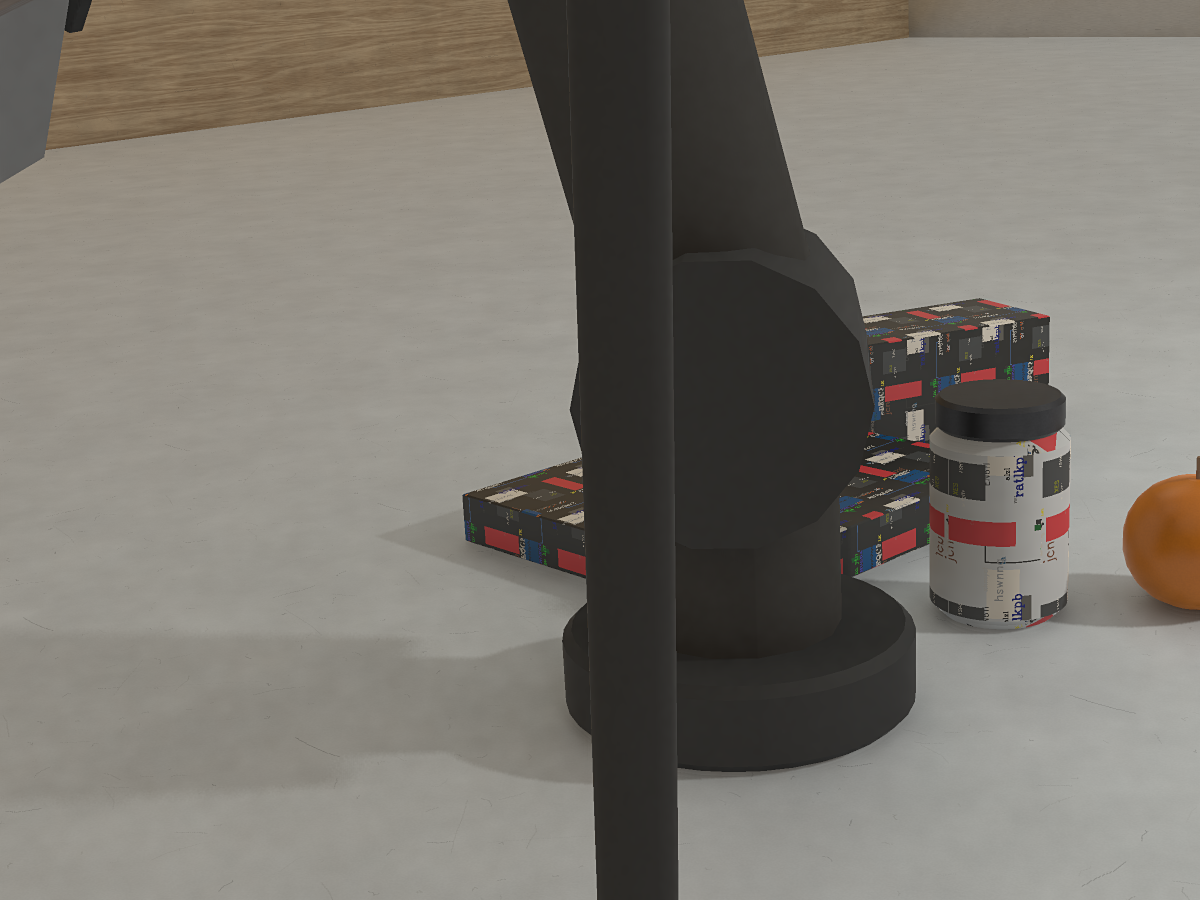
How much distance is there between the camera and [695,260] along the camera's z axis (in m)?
0.632

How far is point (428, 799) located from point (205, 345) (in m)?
0.878

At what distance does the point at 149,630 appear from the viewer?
85.0 centimetres

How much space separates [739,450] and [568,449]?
1.550 ft

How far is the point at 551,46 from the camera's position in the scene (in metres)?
0.643

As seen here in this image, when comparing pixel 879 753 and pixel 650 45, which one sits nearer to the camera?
pixel 650 45

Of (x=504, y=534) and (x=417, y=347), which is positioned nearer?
(x=504, y=534)

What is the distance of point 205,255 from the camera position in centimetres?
192.8

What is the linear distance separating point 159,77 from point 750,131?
284.3cm

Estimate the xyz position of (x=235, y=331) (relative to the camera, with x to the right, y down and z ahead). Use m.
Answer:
(-0.311, -0.101, 1.524)

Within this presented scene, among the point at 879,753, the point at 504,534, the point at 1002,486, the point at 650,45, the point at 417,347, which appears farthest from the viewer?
the point at 417,347

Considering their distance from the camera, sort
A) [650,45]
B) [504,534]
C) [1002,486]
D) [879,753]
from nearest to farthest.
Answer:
[650,45]
[879,753]
[1002,486]
[504,534]

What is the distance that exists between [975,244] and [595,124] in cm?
158.8

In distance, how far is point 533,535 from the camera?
2.981 feet

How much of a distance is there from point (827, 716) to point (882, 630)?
56mm

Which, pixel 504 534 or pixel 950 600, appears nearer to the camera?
pixel 950 600

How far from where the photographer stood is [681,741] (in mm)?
672

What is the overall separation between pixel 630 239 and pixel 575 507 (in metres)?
0.705

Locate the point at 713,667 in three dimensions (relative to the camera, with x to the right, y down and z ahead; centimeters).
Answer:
(4.3, 8.3, 68.2)

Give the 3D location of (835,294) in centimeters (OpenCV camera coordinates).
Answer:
(8.8, -5.8, 66.3)

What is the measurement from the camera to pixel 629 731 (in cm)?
24.0

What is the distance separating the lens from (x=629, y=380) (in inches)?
8.56

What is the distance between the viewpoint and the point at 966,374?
105.2cm
